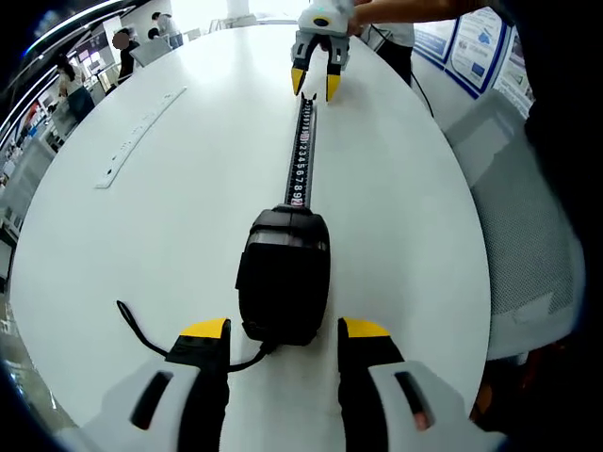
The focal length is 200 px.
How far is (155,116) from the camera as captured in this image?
27.6 centimetres

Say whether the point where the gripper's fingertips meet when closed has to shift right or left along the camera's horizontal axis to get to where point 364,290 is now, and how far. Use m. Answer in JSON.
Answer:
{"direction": "right", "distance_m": 0.060}

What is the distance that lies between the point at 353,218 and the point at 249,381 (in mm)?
179

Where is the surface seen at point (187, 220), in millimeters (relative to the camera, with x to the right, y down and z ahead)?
(-107, -9, 184)

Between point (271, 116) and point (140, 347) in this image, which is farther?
point (271, 116)

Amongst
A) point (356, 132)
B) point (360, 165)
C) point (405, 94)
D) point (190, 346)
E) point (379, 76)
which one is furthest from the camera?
point (379, 76)

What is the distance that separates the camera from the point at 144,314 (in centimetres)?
14.0

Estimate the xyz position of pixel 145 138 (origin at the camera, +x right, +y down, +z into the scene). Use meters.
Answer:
(-0.251, -0.154, 0.246)

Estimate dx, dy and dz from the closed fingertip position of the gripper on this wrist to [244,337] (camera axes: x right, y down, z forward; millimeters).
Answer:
(-43, 29, 26)

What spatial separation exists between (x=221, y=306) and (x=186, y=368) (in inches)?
3.82

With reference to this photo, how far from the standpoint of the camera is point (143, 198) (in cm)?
19.4

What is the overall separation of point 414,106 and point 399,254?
0.383 m

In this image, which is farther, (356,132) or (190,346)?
(356,132)

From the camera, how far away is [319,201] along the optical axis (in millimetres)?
199

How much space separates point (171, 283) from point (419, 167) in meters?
0.337

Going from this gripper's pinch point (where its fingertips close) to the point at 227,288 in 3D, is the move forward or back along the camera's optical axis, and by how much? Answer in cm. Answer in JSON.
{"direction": "forward", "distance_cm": 4.3}

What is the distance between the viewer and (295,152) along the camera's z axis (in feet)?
0.729

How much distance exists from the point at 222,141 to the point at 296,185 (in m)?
0.123

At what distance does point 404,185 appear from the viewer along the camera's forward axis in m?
0.217

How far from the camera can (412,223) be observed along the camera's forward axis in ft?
0.638

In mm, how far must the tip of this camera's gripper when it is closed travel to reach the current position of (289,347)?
44

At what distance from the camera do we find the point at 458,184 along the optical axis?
23.2 cm

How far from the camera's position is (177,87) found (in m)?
0.337

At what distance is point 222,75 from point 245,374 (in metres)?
0.548

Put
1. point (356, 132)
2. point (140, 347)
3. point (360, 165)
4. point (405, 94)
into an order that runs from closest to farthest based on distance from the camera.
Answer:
point (140, 347), point (360, 165), point (356, 132), point (405, 94)

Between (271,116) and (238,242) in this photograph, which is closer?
(238,242)

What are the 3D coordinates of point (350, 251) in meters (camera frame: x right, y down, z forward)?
(0.054, 0.021, 0.178)
